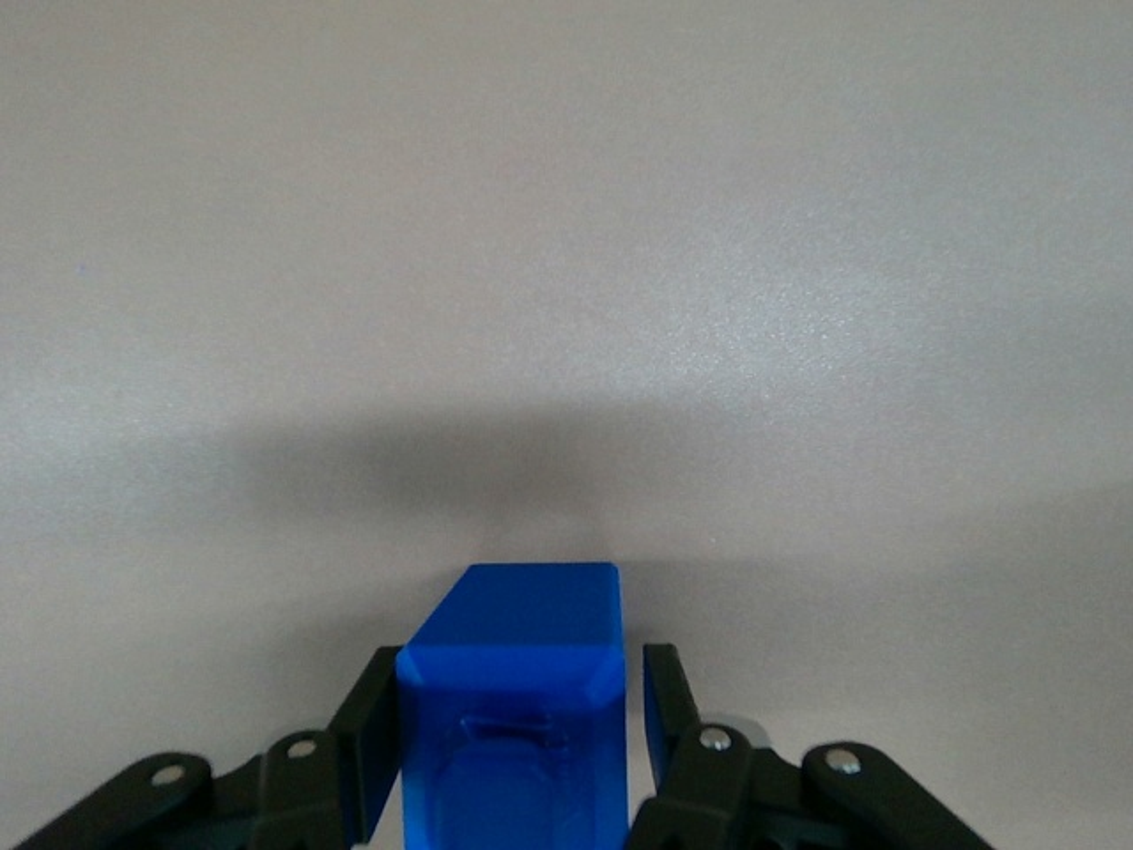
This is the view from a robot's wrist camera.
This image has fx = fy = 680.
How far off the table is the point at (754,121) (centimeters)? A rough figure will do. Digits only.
0
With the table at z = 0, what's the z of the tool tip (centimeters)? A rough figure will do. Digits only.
5
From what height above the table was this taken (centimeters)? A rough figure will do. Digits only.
20
